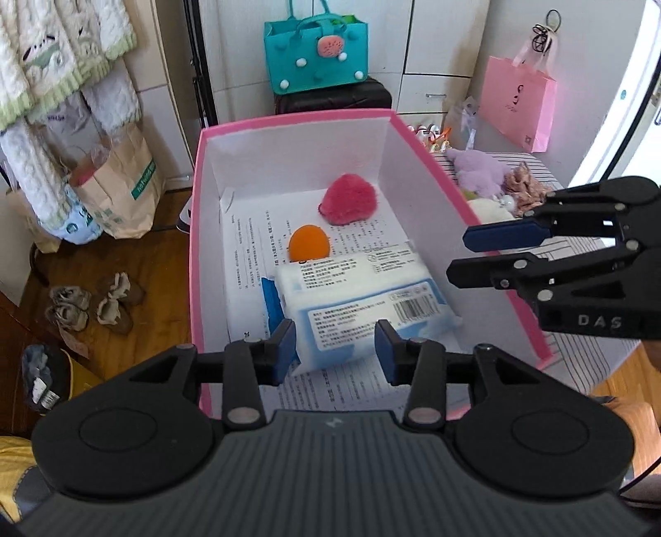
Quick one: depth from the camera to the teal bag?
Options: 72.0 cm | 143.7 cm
72.0 cm
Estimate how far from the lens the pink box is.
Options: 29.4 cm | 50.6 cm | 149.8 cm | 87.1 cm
29.4 cm
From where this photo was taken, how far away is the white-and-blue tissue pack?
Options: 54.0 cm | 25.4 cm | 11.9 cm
25.4 cm
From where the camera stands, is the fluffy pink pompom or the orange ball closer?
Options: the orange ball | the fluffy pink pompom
the orange ball
